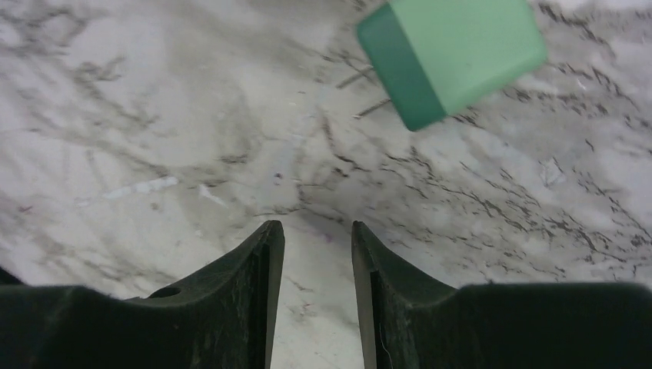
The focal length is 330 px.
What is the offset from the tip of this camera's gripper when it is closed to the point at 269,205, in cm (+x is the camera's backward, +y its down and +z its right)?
(-2.1, -0.9, -2.4)

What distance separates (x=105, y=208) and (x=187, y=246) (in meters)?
0.060

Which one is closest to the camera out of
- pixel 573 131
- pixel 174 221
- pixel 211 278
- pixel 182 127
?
pixel 211 278

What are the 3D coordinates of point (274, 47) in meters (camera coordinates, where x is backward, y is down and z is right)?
(-0.140, -0.059, -0.022)

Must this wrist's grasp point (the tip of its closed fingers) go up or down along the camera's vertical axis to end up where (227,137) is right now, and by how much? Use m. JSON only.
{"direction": "up", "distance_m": 0.043}

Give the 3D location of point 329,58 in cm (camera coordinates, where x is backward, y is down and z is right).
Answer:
(-13.6, -5.2, 0.1)

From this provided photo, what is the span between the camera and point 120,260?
0.219 m

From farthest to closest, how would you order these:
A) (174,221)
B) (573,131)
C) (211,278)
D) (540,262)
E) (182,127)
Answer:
1. (174,221)
2. (182,127)
3. (540,262)
4. (573,131)
5. (211,278)

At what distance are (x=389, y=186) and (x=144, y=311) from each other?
0.118 meters

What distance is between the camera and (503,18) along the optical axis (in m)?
0.089

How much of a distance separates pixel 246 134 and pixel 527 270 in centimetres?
14.1

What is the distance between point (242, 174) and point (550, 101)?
0.135m

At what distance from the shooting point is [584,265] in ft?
0.447

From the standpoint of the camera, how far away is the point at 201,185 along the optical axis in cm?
17.8

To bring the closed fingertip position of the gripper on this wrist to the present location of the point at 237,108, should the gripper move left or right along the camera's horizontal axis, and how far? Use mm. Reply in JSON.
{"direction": "left", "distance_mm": 37}

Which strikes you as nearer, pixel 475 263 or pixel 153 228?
pixel 475 263

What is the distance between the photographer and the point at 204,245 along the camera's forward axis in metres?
0.193

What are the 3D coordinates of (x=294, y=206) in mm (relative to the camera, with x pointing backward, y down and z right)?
(-166, 10, -17)

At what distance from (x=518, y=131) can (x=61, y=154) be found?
245 millimetres

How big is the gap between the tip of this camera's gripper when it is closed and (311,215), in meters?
0.016

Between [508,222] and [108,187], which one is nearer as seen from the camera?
[508,222]

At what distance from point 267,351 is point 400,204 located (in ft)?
0.264

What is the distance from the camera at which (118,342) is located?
0.040 m

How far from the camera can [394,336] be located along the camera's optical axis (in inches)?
2.13

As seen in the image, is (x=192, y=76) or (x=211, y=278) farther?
(x=192, y=76)

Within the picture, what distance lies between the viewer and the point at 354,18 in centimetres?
12.8

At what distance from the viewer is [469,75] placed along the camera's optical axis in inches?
3.79
